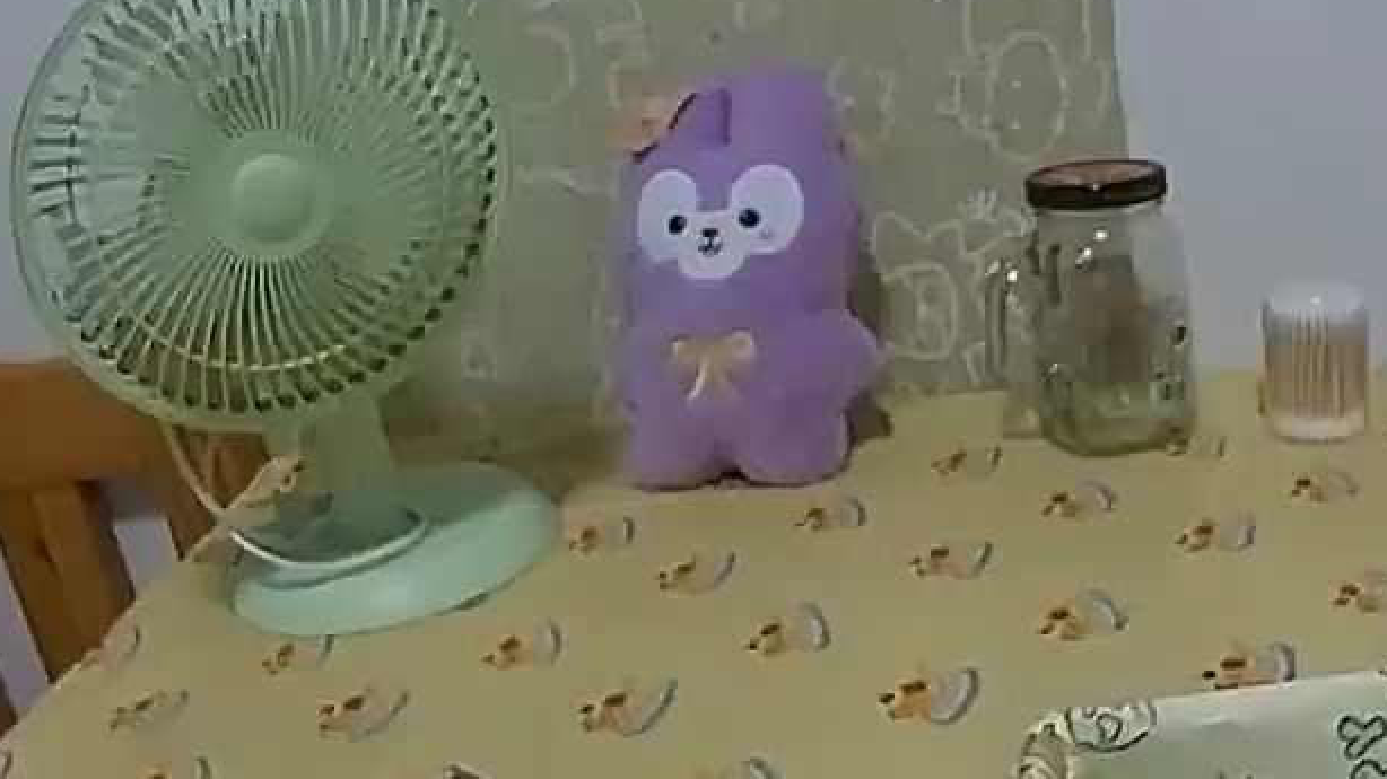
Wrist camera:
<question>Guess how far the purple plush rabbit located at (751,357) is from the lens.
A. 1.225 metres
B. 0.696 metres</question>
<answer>B. 0.696 metres</answer>
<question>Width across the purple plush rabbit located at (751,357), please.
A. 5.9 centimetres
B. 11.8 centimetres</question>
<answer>B. 11.8 centimetres</answer>
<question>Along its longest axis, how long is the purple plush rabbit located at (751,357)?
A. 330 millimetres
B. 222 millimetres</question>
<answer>B. 222 millimetres</answer>
